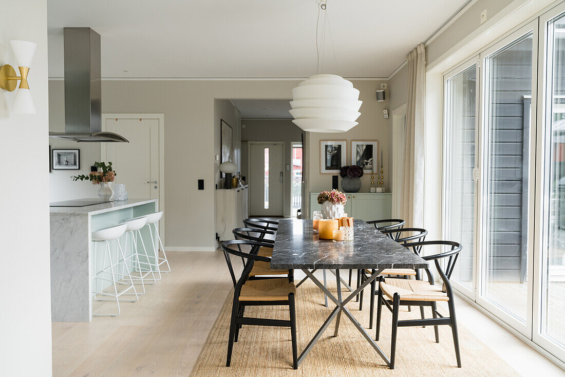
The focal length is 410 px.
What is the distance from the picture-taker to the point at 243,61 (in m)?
5.39

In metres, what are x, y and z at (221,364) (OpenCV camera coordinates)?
(-0.38, 1.11, 2.57)

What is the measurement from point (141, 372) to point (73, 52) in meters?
3.36

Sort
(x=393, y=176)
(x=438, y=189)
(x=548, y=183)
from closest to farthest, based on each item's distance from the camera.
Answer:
(x=548, y=183), (x=438, y=189), (x=393, y=176)

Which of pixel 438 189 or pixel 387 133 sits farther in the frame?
pixel 387 133

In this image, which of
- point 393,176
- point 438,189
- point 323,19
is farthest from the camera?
point 393,176

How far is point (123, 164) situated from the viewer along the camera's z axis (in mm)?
6422

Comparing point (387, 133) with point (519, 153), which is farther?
point (387, 133)

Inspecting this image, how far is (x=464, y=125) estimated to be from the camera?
4.05 meters

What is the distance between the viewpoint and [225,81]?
6.31 meters

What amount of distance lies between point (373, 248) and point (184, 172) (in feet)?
14.1

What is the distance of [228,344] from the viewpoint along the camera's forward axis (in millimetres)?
2705

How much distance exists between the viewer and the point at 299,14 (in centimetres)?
375

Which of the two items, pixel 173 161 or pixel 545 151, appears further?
pixel 173 161

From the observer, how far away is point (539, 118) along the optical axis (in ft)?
8.99

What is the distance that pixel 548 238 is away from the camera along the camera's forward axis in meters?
2.71

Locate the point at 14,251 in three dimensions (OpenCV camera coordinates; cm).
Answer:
(-129, 30, 196)

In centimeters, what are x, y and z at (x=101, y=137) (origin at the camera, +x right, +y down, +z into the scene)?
(-200, -57, 453)

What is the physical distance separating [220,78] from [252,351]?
4.57 m

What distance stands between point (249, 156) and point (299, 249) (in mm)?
8778

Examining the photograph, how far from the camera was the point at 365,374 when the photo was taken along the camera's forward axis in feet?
7.99

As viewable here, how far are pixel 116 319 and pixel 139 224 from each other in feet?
3.38

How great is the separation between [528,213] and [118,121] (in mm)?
5672
